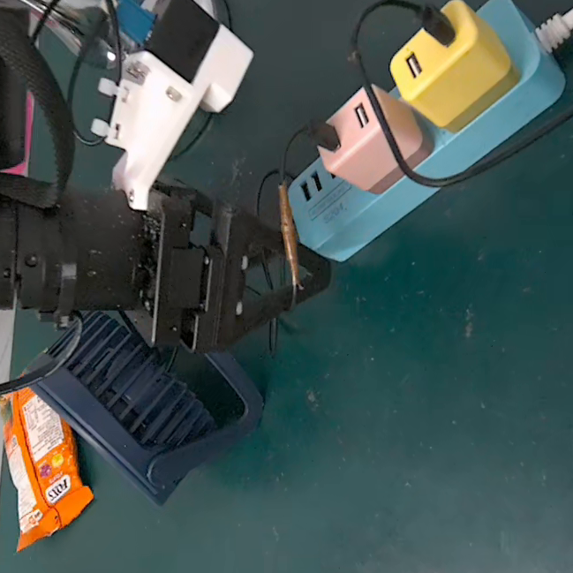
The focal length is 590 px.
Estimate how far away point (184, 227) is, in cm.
26.8
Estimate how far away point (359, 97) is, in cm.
29.6
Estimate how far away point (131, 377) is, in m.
0.372
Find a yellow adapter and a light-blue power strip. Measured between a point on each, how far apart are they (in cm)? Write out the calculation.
Yellow adapter: pixel (450, 79), depth ≈ 26.7 cm
Light-blue power strip: pixel (344, 214), depth ≈ 34.5 cm
Gap in the image plane ≈ 5.3 cm
Depth gap = 34.5 - 26.7 = 7.8 cm
Straight-line distance = √(gap in the image plane² + depth gap²) = √(5.3² + 7.8²) = 9.4 cm
